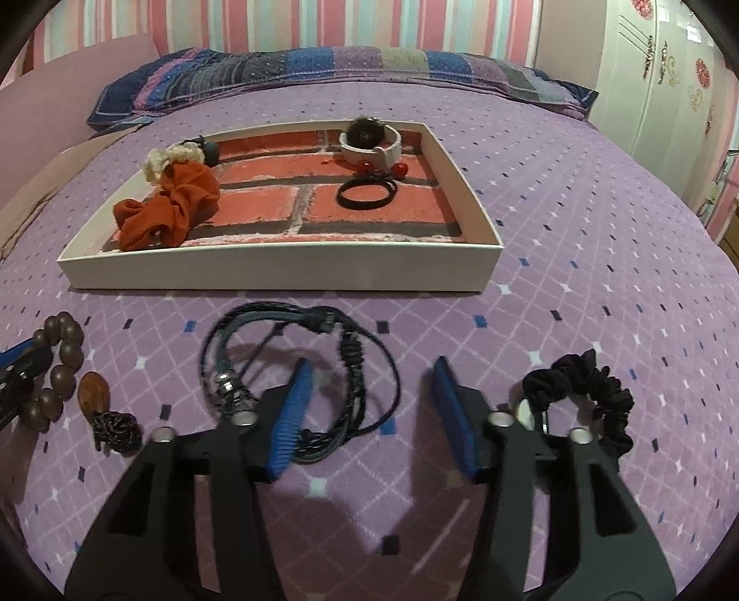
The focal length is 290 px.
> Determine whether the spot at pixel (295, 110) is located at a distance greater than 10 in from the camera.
yes
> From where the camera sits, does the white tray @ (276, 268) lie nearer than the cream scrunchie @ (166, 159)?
yes
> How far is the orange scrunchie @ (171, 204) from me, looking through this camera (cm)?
17 cm
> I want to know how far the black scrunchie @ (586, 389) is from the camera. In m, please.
0.10 m
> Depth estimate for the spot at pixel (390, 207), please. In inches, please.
8 in
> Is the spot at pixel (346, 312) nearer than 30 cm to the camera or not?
yes
